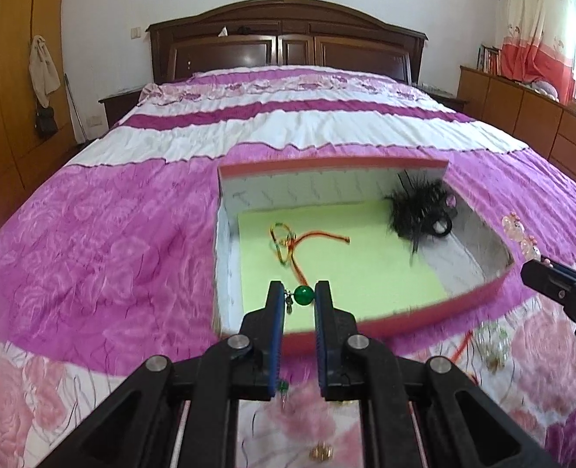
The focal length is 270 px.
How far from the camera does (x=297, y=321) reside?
21.5 centimetres

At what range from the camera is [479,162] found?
1.641 ft

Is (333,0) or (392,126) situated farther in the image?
(333,0)

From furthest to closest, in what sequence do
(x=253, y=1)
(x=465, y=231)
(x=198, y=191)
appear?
1. (x=253, y=1)
2. (x=198, y=191)
3. (x=465, y=231)

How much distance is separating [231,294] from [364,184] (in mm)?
187

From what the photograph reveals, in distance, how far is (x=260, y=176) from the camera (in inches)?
10.46

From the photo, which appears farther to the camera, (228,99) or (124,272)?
(228,99)

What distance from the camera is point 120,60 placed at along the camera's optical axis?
1.40 metres

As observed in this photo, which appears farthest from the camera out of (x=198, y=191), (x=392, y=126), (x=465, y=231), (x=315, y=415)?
(x=392, y=126)

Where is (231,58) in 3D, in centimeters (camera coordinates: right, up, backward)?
(-38.5, 115.9, -146.3)

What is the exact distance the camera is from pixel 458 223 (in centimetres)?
28.5

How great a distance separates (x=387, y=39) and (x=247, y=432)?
87.81 inches

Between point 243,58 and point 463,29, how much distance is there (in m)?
1.93

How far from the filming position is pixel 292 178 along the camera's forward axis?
27.3cm

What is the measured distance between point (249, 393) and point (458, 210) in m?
0.32

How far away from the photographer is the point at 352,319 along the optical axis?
0.294 feet

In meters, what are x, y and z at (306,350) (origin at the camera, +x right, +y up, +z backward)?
(0.013, -0.085, -0.183)

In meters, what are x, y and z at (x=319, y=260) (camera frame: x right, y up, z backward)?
(0.033, -0.027, -0.272)

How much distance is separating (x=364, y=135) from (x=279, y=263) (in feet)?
1.45

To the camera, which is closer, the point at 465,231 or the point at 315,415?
the point at 315,415

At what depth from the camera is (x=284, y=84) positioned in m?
1.11

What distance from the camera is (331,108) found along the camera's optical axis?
0.76 metres

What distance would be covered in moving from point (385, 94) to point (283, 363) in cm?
128.1
